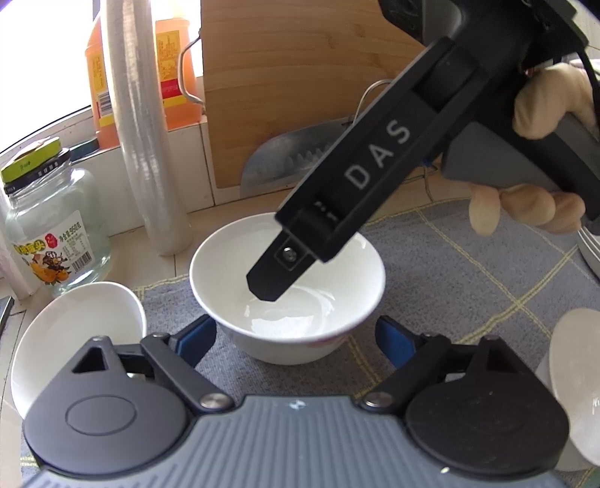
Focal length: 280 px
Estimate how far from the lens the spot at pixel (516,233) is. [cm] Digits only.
26.7
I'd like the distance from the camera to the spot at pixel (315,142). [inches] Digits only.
10.0
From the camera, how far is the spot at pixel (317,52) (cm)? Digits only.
23.6
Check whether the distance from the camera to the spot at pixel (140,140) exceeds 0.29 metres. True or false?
false
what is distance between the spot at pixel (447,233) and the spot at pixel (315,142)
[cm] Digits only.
16.7
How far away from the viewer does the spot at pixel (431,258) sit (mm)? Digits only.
238
